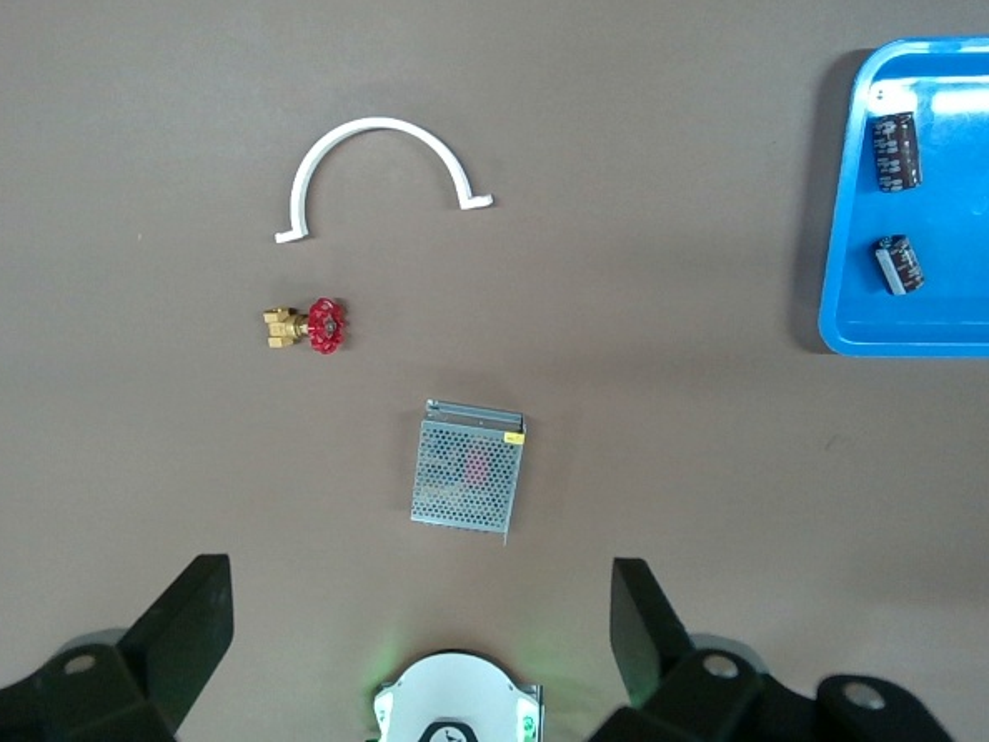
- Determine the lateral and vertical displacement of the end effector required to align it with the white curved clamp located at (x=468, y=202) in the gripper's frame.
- 0.6 inches to the right, then 6.1 inches up.
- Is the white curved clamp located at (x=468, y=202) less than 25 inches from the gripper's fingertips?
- Yep.
